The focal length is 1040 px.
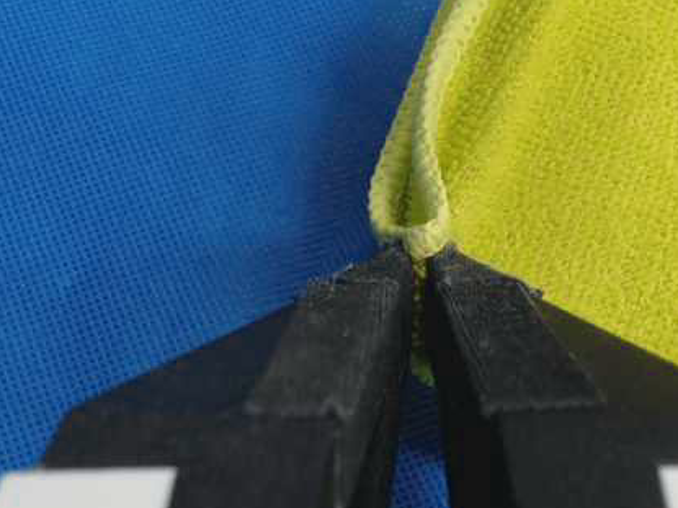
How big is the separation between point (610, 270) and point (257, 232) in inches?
2.40

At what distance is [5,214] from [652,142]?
0.374 feet

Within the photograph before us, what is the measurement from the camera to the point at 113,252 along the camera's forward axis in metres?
0.181

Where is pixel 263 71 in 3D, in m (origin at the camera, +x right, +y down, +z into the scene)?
(-0.014, -0.034, 0.194)

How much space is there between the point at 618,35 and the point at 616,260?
42 millimetres

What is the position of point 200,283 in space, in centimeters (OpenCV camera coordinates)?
(-2.4, 0.5, 17.8)

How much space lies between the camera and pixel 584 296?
0.175 metres

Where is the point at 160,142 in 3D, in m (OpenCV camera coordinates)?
(-0.032, -0.020, 0.189)

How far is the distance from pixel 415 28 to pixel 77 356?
8.6 cm

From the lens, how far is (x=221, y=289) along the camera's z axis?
0.178 meters

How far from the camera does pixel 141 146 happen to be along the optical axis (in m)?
0.189

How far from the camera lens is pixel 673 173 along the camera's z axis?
7.00 inches

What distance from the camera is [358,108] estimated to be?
0.625 feet

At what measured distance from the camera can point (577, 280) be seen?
0.575 ft

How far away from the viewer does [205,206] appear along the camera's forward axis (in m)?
0.184

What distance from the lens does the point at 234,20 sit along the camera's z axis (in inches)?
7.81

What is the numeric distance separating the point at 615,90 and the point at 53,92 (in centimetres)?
10.2
